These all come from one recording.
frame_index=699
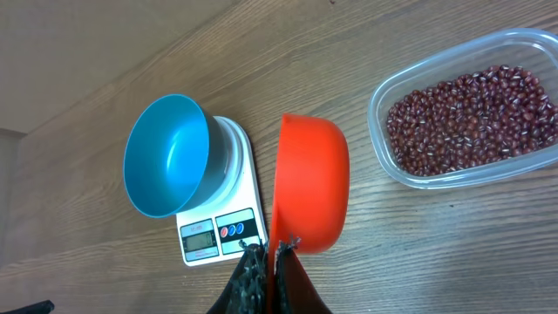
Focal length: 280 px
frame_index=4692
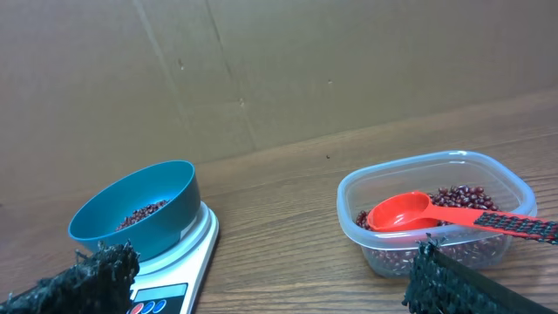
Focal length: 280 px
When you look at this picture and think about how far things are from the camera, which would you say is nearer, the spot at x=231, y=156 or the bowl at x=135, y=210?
the bowl at x=135, y=210
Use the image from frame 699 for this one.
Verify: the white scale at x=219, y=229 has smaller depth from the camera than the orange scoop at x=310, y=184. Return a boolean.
false
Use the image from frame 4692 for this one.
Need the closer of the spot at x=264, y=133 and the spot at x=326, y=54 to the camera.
the spot at x=326, y=54
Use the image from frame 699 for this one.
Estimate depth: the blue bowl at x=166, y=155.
~0.451 m
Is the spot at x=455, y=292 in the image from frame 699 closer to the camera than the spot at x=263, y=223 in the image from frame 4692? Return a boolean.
true
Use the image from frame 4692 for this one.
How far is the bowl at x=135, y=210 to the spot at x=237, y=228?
~0.168 m
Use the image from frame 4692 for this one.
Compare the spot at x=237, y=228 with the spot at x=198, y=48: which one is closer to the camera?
the spot at x=237, y=228
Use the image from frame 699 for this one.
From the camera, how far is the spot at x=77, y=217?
~0.633 m
